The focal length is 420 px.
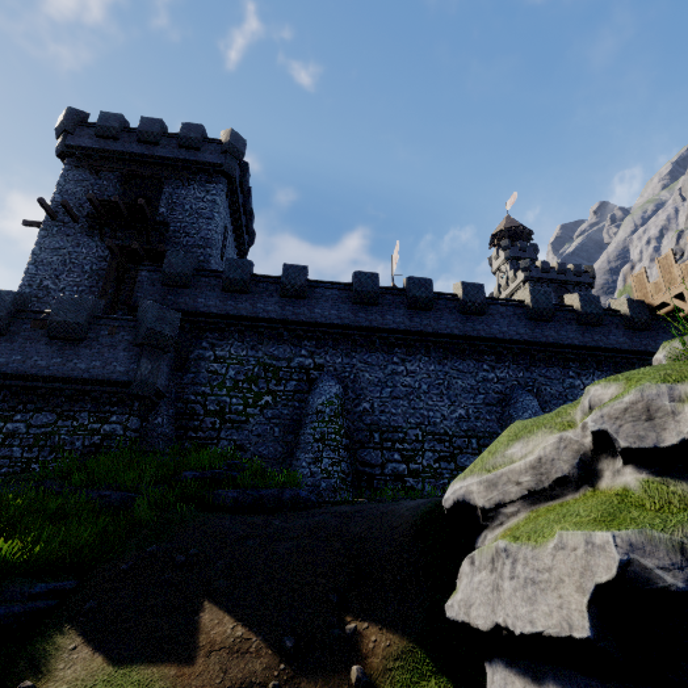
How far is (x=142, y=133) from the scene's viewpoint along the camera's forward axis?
26.6 metres

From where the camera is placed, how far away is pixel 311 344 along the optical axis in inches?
866

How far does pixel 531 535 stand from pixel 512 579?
47 cm

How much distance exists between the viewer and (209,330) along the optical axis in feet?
70.7

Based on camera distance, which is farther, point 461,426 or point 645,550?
point 461,426

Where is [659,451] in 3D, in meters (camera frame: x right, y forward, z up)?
(3.17, 4.24, -1.08)

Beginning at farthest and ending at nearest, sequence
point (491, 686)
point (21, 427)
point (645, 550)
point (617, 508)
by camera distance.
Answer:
1. point (21, 427)
2. point (491, 686)
3. point (617, 508)
4. point (645, 550)

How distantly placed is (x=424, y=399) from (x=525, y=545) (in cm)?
1765

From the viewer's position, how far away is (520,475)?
215 inches

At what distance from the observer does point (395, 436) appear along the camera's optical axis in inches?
820

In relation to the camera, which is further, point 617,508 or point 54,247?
point 54,247

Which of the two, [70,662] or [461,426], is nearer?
[70,662]

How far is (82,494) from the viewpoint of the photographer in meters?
11.9

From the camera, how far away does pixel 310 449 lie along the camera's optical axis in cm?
1879

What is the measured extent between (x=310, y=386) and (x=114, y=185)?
17.9 m

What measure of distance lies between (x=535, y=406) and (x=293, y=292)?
13658mm

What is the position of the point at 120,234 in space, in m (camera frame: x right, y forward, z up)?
(-13.29, 24.84, 6.48)

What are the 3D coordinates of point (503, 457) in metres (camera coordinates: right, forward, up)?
(2.21, 5.83, -1.58)

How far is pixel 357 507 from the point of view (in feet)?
43.6

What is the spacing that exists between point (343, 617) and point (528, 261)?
61.8 m

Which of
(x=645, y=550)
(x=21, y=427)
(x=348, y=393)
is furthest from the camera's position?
(x=348, y=393)

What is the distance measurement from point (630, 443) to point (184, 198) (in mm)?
27449

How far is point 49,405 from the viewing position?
16602mm
